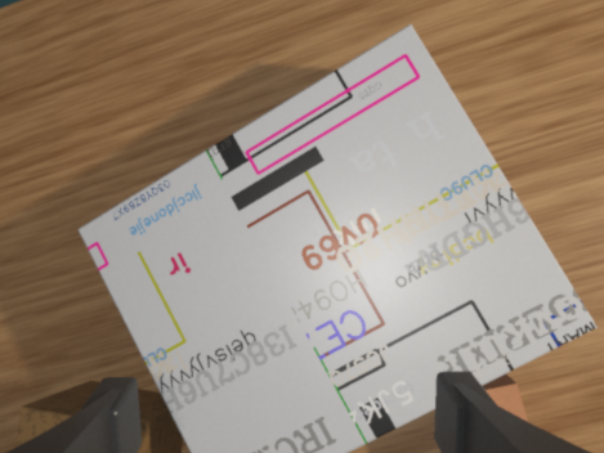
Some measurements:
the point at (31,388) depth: 31.6 cm
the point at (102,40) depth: 32.5 cm
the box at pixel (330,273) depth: 23.4 cm
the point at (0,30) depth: 33.5 cm
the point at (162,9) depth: 32.1 cm
